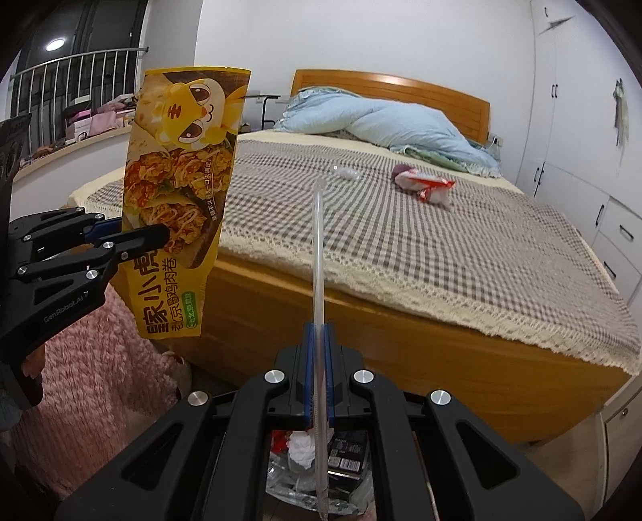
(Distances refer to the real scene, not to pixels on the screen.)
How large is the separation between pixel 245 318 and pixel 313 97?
6.004 ft

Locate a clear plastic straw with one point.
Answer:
(318, 248)

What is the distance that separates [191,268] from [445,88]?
7.253ft

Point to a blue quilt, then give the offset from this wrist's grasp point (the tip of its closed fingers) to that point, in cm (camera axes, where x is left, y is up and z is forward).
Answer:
[405,124], offset (-45.7, 78.8, 97.1)

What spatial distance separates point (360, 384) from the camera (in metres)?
0.075

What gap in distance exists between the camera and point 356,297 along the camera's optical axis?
0.854ft

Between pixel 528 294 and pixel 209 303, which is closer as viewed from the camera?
pixel 528 294

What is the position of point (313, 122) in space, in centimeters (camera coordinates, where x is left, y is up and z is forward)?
(4.1, 94.1, 143.9)

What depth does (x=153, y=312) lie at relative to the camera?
0.513 feet

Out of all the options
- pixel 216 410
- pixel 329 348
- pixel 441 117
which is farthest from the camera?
pixel 441 117

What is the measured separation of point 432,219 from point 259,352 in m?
0.370

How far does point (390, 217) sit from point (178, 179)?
32.6cm

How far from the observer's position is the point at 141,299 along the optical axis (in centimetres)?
14.7

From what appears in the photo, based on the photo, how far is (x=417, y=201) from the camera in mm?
490

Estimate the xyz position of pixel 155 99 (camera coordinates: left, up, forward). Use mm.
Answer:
(102, 104, 102)

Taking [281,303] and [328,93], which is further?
[328,93]

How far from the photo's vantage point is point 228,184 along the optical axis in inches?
6.14

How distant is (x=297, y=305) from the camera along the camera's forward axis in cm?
27.7

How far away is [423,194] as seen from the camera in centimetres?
47.8
